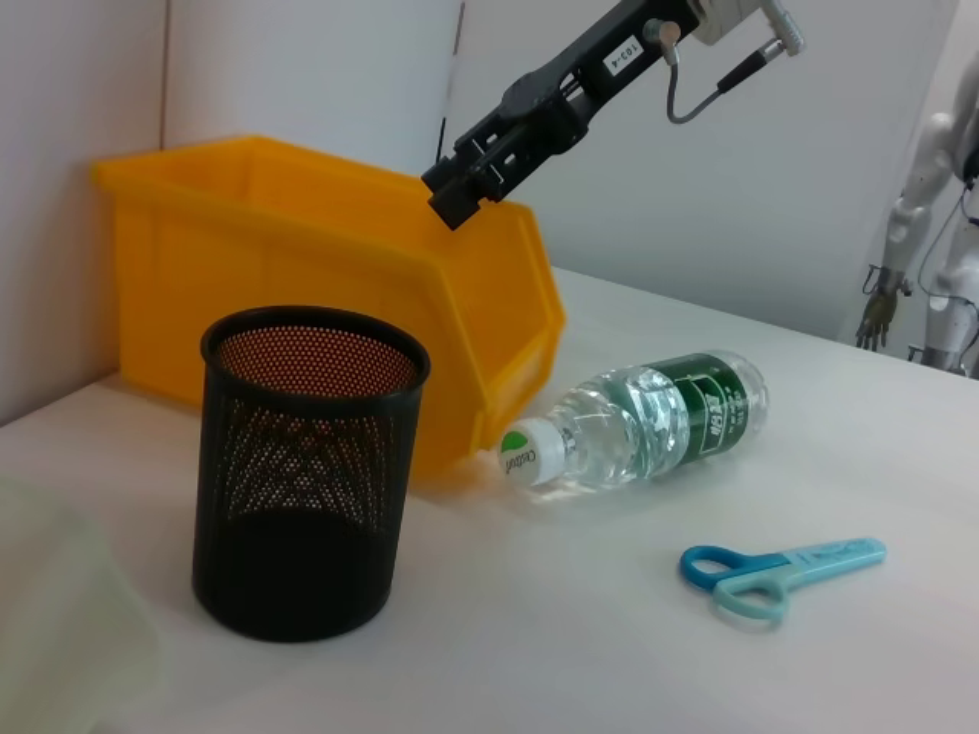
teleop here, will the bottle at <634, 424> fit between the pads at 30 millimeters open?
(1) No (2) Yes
(1)

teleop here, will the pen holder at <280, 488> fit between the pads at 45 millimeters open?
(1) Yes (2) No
(2)

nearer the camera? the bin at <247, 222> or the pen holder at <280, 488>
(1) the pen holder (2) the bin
(1)

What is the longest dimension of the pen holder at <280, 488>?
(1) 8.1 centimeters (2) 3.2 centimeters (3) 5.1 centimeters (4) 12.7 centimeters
(4)

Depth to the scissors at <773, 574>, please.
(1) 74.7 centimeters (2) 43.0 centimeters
(2)

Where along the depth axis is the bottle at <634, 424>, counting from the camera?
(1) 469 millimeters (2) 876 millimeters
(1)

